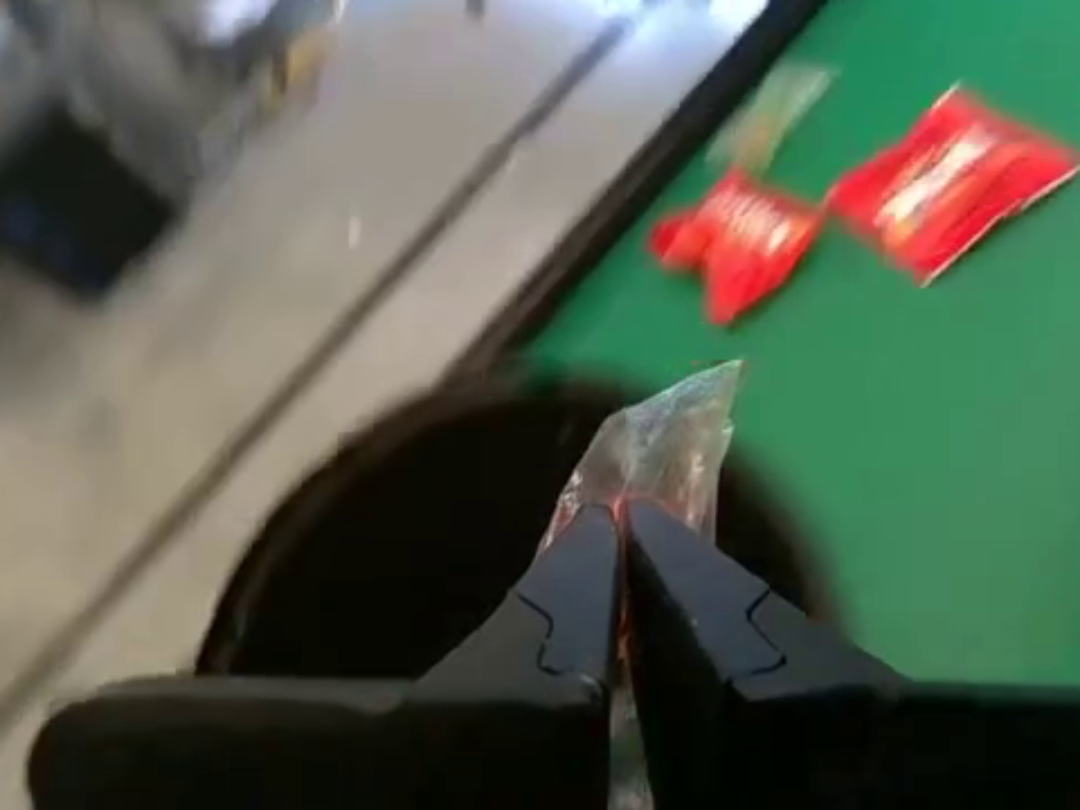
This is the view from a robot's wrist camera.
Tell me how wide the red packet at <975, 165> is. Use centimetres.
about 9.2 centimeters
